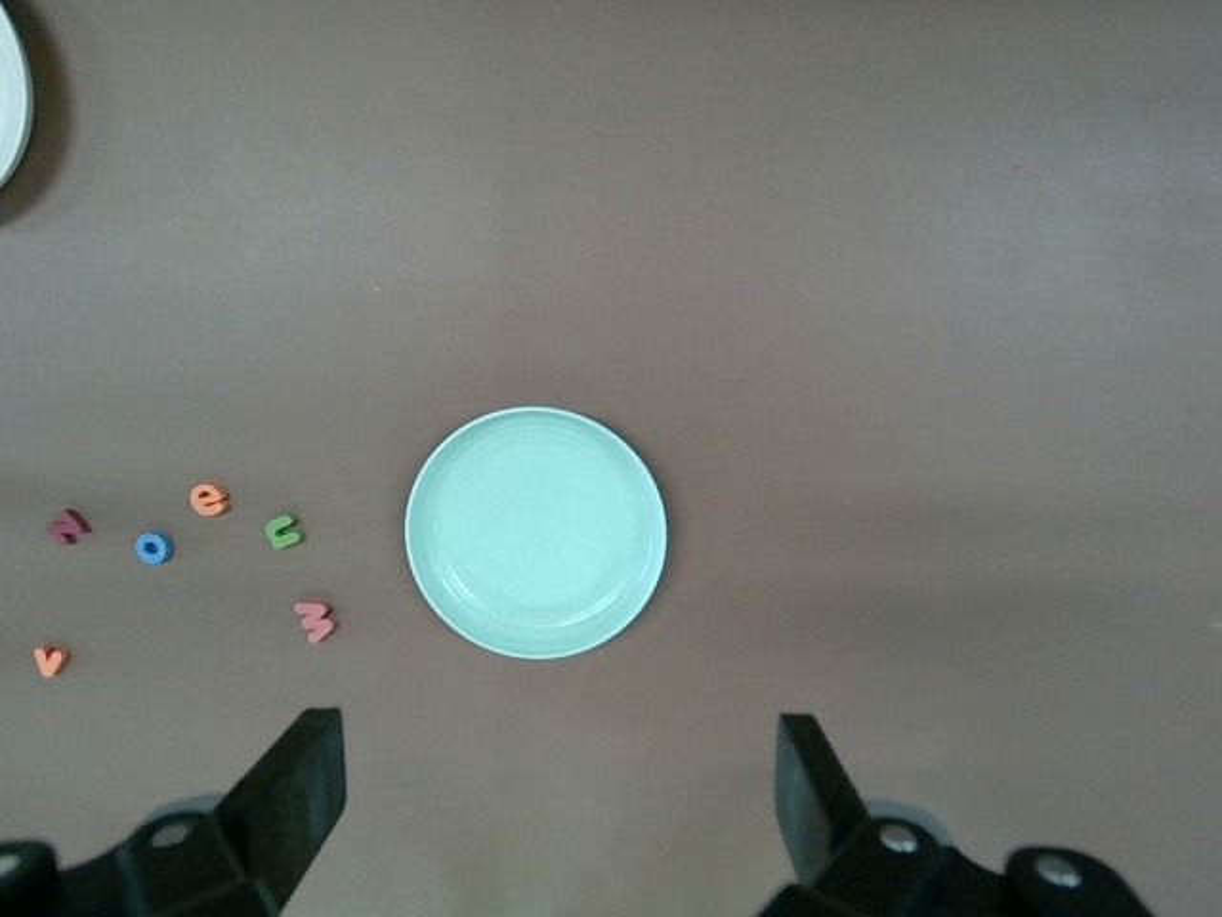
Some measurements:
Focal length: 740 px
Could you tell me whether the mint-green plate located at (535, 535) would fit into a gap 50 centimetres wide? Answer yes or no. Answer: Yes.
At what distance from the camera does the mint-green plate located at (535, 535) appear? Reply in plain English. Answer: Looking through the camera, the mint-green plate located at (535, 535) is about 583 millimetres away.
